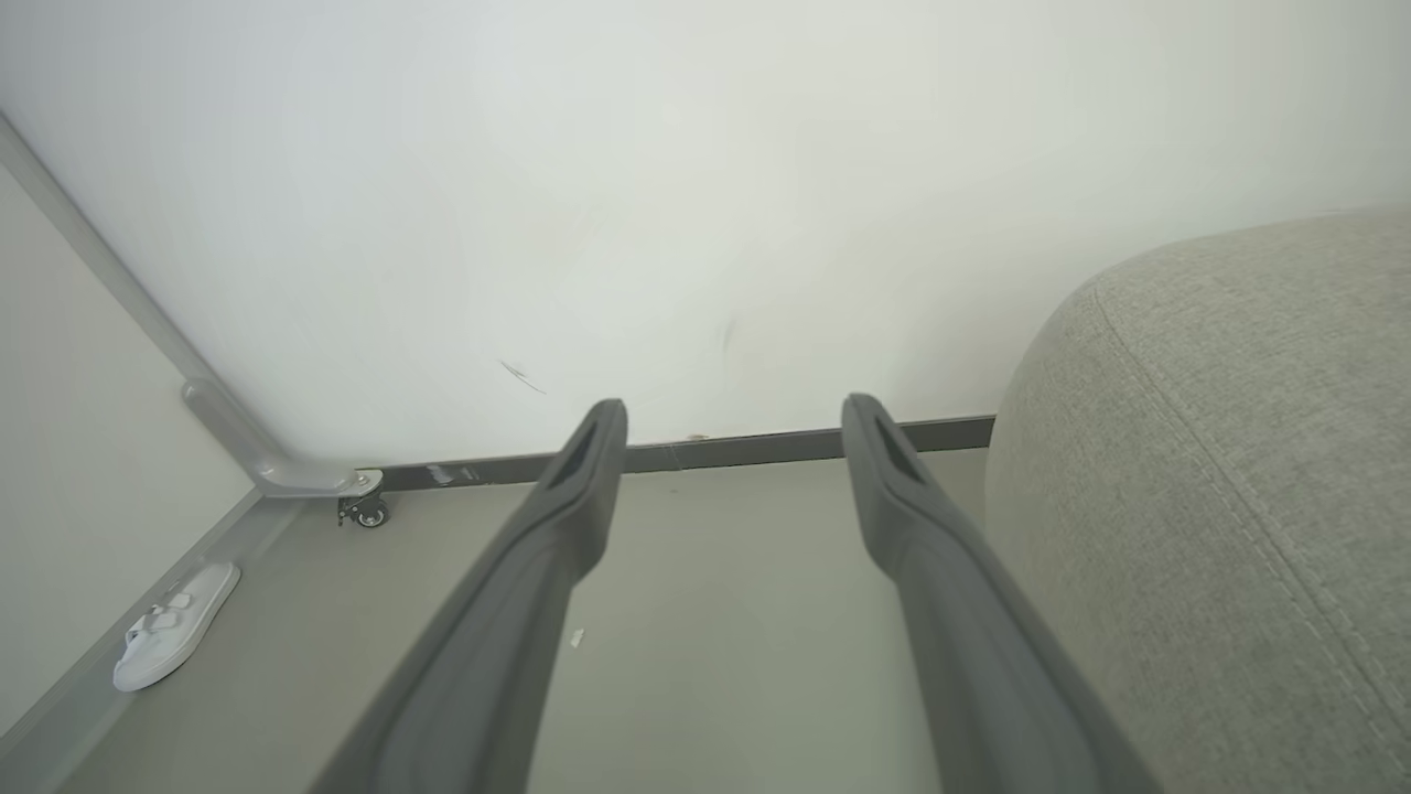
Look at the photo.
Question: Does hugging the right side of the frame give more or less clearance from the white slipper than hugging the left side? Format: JSON
Answer: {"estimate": "more"}

Question: Measuring x from the photo's centre, increasing to the right, is the white slipper's horizontal error negative or positive? Format: JSON
Answer: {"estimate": "negative"}

